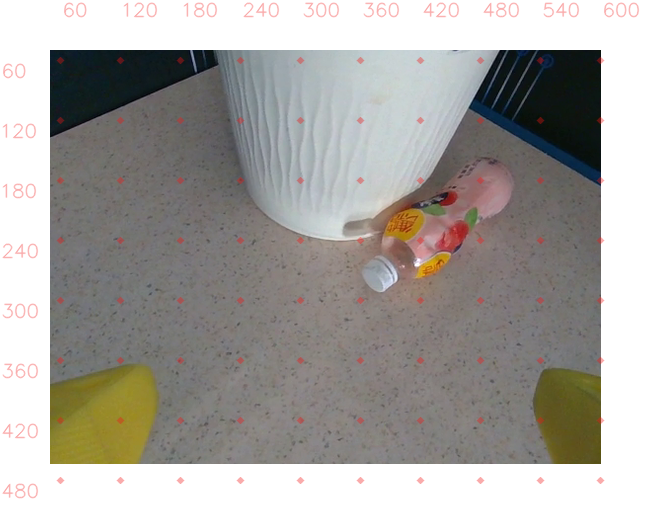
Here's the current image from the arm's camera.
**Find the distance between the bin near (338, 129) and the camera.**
11.0 in from the camera.

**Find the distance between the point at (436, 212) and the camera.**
14.5 in or so.

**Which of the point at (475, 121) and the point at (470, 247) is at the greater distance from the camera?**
The point at (475, 121) is further away.

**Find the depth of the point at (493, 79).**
The camera is 22.1 in from the point at (493, 79).

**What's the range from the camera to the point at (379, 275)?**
About 13.8 in from the camera.

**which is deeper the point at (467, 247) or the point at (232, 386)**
Farther: the point at (467, 247)

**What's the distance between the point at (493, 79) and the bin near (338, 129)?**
~16.2 in

